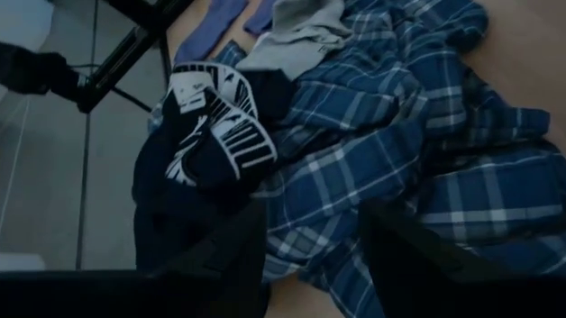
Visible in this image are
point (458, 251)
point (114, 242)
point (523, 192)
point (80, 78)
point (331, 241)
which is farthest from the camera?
point (114, 242)

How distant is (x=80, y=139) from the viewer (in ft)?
8.714

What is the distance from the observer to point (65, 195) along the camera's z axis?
2.464 meters

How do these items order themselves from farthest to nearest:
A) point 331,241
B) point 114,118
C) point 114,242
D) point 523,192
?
point 114,118 > point 114,242 > point 331,241 > point 523,192

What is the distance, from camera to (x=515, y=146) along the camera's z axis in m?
0.175

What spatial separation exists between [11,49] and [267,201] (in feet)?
2.130

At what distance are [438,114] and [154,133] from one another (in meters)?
0.220

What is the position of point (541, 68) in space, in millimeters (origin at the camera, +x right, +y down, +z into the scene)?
(184, -65, 206)

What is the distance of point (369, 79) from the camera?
0.190 meters

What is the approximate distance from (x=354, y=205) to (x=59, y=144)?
3.523 m

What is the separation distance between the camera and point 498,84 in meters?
0.218

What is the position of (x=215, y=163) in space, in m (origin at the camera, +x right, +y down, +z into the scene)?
(-0.042, 0.003, 0.181)

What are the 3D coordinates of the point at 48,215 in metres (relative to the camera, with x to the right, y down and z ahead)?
(-2.049, 0.496, 2.528)

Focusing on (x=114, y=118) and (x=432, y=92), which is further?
(x=114, y=118)

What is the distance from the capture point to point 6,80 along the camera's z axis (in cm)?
55.6

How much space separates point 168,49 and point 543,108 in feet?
1.812

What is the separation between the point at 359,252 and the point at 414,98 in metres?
0.095

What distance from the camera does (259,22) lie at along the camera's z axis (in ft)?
1.247

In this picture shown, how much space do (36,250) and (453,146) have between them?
127.23 inches

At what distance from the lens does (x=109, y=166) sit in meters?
2.204

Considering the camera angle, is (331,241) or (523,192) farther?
(331,241)

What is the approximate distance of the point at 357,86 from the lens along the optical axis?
0.192 metres

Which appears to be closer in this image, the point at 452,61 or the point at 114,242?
the point at 452,61
